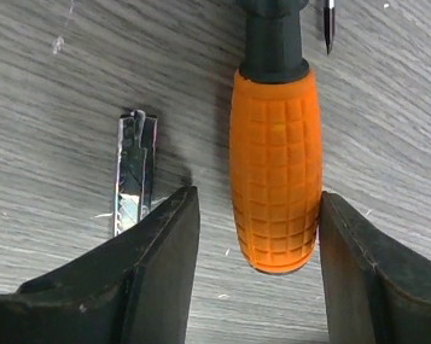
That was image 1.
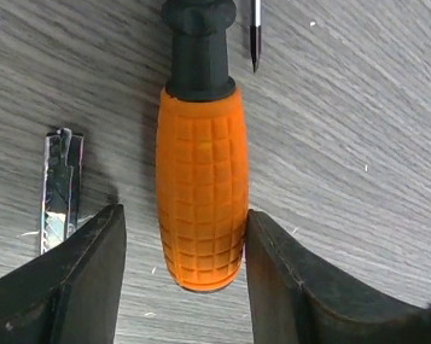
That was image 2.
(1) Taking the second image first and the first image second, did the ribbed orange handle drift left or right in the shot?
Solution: right
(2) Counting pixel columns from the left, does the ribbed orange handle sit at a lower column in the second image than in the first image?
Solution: yes
